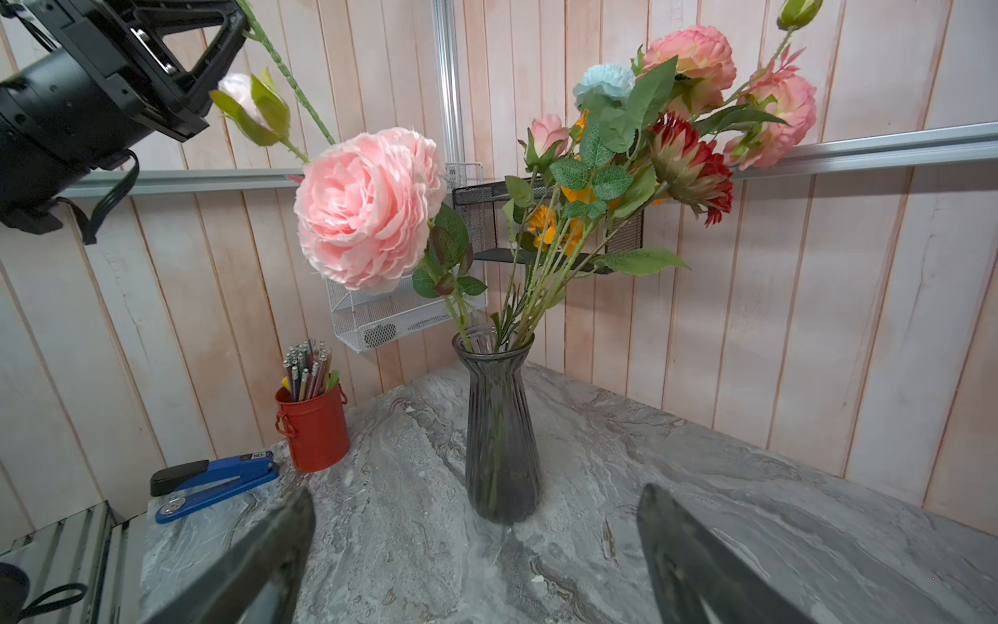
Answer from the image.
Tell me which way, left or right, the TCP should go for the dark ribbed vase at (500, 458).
right
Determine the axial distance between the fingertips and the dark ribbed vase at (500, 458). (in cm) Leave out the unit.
23.1
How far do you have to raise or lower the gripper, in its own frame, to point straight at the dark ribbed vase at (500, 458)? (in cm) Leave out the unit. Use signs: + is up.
-24.4
